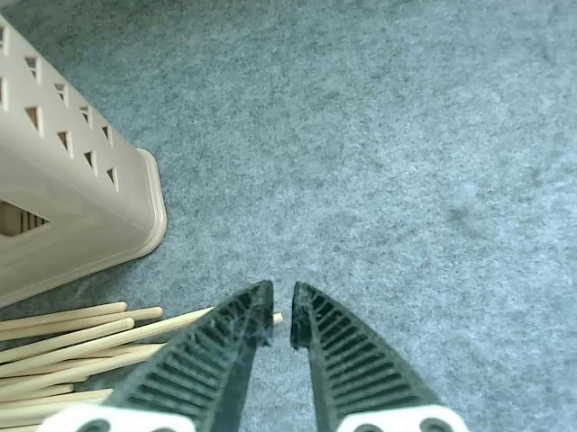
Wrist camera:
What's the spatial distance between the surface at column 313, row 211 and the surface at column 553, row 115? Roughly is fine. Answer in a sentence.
It's about 135 millimeters.
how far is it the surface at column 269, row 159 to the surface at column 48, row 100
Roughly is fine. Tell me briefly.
Estimated: 112 millimeters.
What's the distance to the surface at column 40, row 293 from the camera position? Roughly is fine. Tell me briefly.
Roughly 235 millimeters from the viewpoint.
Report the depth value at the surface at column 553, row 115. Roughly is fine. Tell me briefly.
214 millimeters, roughly.
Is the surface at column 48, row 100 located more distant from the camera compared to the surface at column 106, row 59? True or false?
false
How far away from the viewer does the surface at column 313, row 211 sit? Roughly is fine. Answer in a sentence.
That's 219 millimeters.
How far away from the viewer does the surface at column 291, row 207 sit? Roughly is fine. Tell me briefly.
Maybe 223 millimeters.
